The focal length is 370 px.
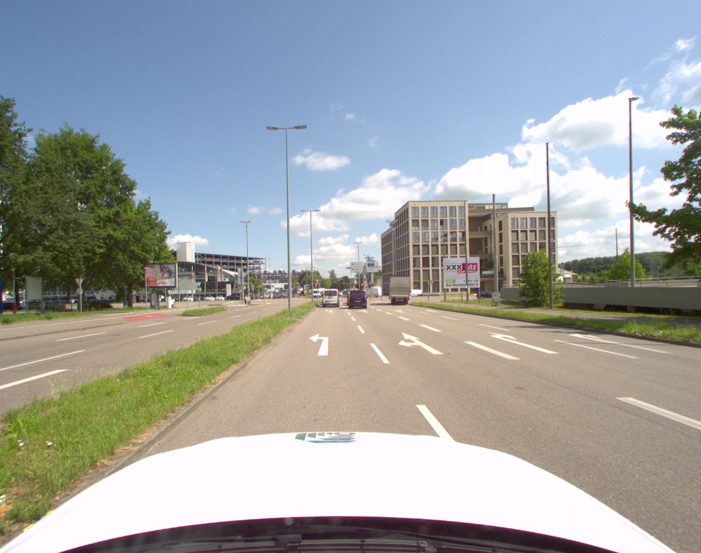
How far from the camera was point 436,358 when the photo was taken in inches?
341

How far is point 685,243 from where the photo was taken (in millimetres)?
16344

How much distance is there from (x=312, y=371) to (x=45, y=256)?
28.6 metres

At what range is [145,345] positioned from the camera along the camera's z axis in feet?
36.2

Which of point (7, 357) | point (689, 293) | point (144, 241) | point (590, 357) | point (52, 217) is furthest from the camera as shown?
point (144, 241)

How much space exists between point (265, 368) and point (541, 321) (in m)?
14.8

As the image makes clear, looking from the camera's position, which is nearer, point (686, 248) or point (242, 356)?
point (242, 356)

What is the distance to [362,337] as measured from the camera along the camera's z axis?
12577 mm

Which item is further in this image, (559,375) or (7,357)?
(7,357)

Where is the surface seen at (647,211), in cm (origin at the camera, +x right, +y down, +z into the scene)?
(1185, -255, 1609)

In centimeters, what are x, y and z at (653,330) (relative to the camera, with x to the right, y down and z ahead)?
(934, 170, 1228)

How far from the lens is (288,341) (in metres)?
11.7

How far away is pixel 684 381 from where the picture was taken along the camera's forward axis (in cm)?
661

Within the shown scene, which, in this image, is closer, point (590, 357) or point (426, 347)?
point (590, 357)

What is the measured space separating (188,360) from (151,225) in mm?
48117

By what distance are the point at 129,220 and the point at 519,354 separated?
42060 mm

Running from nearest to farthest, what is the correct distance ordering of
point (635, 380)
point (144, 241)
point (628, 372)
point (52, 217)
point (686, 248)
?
1. point (635, 380)
2. point (628, 372)
3. point (686, 248)
4. point (52, 217)
5. point (144, 241)

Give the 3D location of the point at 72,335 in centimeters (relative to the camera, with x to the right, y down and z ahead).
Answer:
(-1309, 275, 1616)

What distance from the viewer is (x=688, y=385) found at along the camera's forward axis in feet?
20.7

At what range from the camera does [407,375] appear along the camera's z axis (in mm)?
6769

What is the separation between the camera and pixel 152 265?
4020cm

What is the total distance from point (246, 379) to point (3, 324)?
959 inches

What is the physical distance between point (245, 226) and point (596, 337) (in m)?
58.1
